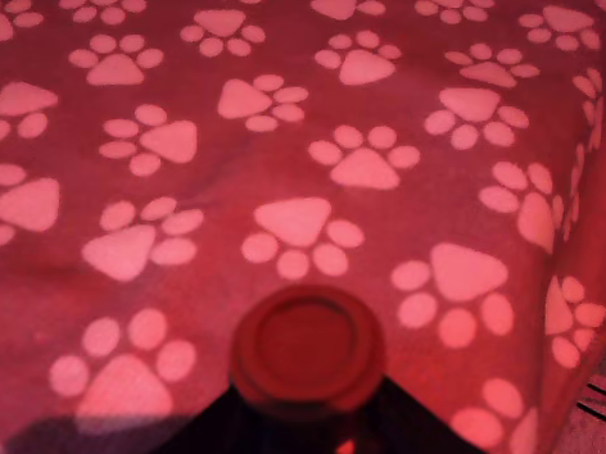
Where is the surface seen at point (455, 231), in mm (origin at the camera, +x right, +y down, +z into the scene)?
(43, 1, 166)

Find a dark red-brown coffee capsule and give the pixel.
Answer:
(307, 346)

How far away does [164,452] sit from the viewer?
0.290 feet

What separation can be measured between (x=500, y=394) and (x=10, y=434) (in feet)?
0.365

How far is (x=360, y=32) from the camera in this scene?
23.1cm

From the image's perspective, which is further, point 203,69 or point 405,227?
point 203,69

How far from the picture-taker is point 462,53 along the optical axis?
8.89 inches

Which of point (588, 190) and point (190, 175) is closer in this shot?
point (190, 175)

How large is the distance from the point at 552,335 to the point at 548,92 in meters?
0.085

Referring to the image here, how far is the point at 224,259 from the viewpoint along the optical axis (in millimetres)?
156

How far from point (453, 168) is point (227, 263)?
0.078 meters

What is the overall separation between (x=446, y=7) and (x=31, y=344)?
0.673 feet

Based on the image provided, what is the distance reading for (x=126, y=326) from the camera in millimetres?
141

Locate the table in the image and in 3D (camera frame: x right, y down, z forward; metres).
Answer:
(130, 139), at (-0.055, -0.028, 0.186)

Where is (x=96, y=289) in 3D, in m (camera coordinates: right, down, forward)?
(-0.053, 0.016, 0.148)

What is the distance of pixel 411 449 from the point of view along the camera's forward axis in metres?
0.089

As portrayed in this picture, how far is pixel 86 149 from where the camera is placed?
18.1 centimetres

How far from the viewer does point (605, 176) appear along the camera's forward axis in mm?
230

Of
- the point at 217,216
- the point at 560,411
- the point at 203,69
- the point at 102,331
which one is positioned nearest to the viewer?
the point at 102,331
